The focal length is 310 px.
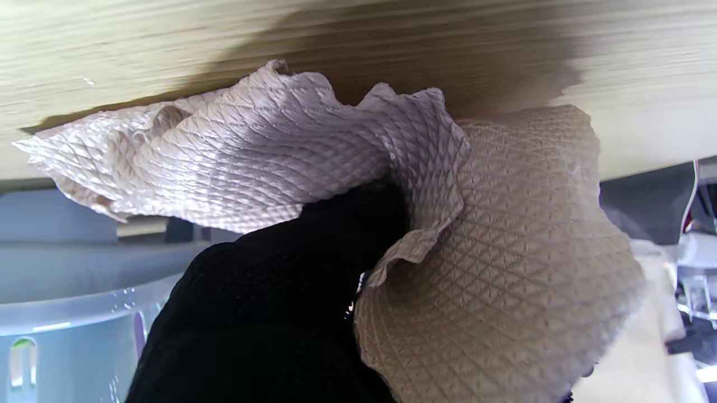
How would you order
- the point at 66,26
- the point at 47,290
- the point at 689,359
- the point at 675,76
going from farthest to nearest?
the point at 689,359 → the point at 47,290 → the point at 675,76 → the point at 66,26

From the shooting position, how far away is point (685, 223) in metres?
0.462

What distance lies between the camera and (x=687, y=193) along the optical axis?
1.408 feet

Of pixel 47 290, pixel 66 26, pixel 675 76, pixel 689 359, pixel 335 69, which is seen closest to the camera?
pixel 66 26

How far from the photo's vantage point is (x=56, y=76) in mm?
73

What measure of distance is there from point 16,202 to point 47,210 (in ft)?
0.049

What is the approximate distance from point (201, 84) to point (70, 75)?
0.029 m

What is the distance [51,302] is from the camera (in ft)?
0.417

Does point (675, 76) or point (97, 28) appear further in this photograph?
point (675, 76)

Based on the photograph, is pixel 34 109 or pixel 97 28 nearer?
pixel 97 28

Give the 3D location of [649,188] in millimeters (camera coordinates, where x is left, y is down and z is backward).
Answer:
(-441, -28, -442)

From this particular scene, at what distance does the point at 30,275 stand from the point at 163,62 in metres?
0.134

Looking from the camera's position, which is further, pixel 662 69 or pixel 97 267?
pixel 97 267

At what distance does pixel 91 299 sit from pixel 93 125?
0.086 m

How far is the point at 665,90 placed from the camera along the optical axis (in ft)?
0.410

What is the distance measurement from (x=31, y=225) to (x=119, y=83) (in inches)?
4.91

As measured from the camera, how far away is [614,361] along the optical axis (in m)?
0.437

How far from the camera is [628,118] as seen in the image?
0.161 m

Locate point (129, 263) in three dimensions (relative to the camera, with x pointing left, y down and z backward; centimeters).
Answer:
(12.2, 3.1, -16.9)

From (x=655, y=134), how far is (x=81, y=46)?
29.7cm

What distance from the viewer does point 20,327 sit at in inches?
4.83

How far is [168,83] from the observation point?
0.082 meters

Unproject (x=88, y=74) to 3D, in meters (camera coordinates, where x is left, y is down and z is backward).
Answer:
(0.063, -0.032, -0.073)
